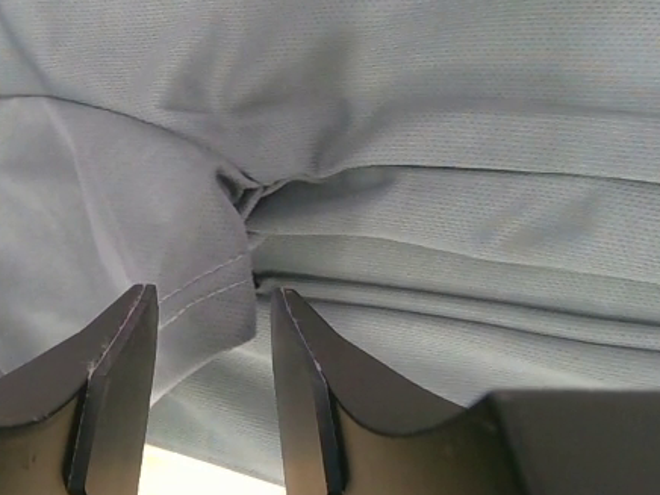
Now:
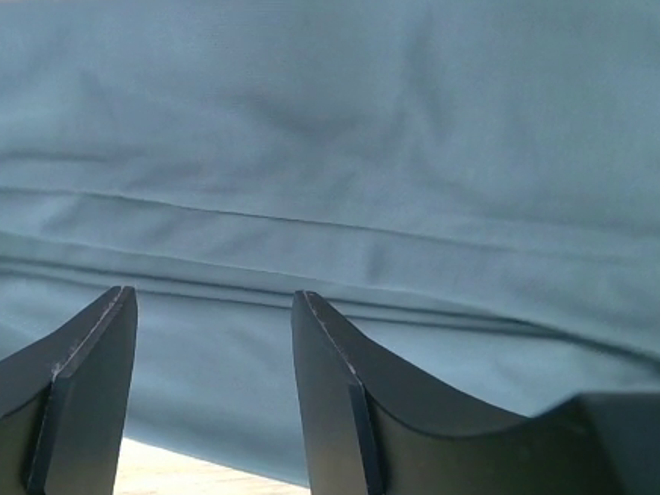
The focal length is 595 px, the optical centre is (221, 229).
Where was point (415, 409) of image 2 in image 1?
on the gripper
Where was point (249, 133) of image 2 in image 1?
out of view
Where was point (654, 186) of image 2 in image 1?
out of view
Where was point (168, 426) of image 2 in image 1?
hidden
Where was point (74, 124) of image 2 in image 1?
out of view
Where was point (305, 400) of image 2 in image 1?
on the gripper
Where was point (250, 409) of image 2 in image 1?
out of view
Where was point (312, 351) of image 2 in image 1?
on the gripper
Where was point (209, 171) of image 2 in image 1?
out of view
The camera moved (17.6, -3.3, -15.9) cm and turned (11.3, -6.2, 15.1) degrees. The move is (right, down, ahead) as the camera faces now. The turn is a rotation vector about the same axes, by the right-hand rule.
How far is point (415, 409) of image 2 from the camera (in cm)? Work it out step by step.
Match in image 1: it moves with the camera, so can't triangulate
Estimated depth ~ 7.3 cm
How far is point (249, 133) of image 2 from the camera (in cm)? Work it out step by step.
Match in image 1: out of view, so can't triangulate
Estimated depth ~ 26.3 cm
